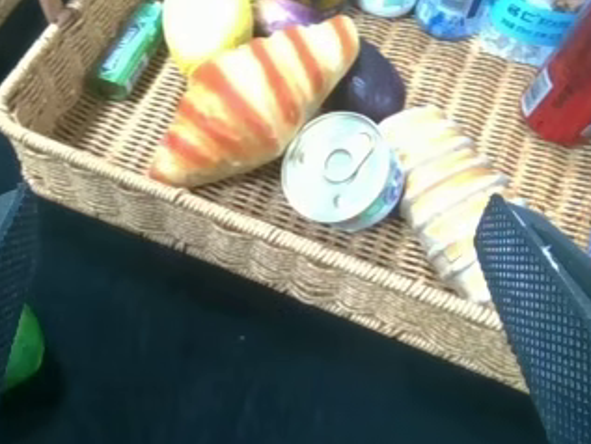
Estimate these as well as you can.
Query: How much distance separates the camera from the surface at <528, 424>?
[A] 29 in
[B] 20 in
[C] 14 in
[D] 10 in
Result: C
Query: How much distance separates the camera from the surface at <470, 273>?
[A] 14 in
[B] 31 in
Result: A
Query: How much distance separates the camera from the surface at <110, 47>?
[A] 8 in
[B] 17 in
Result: B
